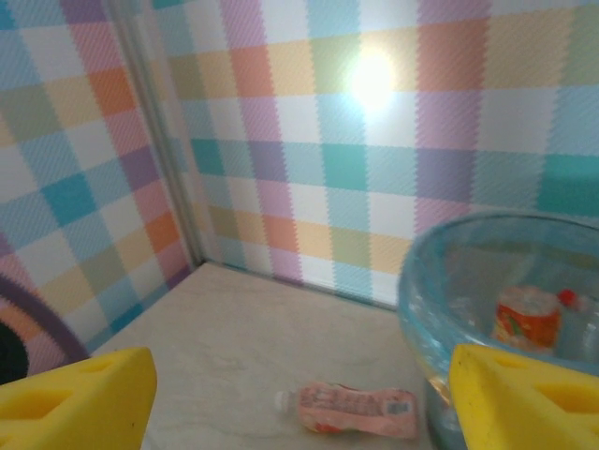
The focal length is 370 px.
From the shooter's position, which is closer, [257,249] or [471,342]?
[471,342]

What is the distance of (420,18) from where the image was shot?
19.74 inches

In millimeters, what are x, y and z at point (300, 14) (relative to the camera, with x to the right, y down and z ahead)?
(9, -338, 585)

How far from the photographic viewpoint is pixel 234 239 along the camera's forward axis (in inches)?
37.50

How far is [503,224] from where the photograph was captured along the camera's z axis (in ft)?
1.60

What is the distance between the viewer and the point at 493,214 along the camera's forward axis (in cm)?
48.9

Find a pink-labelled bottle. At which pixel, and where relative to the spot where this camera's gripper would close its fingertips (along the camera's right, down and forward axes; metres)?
[346,411], offset (0.072, 0.226, 0.425)

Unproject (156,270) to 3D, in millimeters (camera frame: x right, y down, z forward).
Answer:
(-361, 115, 958)

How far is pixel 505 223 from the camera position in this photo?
486 millimetres

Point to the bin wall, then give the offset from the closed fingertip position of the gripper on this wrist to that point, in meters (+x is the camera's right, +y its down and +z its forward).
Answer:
(421, 309), offset (0.124, 0.047, 0.270)

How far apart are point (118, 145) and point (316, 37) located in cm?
49.7

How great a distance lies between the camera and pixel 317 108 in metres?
0.65

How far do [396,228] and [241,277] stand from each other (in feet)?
1.40

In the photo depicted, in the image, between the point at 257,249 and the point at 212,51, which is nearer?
the point at 212,51

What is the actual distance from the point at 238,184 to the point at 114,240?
0.31 metres

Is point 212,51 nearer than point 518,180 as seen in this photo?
No

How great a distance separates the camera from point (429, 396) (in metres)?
0.51

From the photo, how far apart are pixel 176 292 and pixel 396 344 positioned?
539 millimetres

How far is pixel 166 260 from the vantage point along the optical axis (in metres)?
0.98
